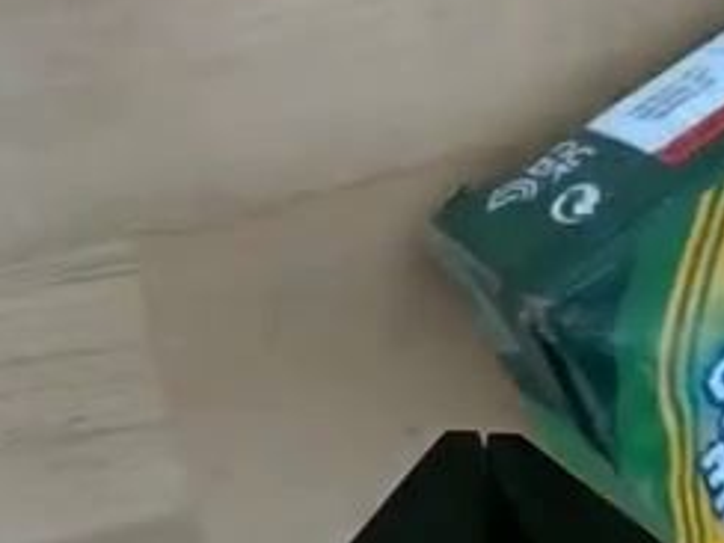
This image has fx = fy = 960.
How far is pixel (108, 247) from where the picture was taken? It's roughly 10.5 centimetres from the lens.
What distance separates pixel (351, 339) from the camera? Pixel (351, 339) sits about 11.8 centimetres away.
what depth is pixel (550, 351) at 9.7 centimetres from the camera.
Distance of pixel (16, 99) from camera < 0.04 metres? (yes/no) No
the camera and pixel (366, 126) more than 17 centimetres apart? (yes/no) No
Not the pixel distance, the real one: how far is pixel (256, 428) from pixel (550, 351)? Straight line: 3.9 centimetres.
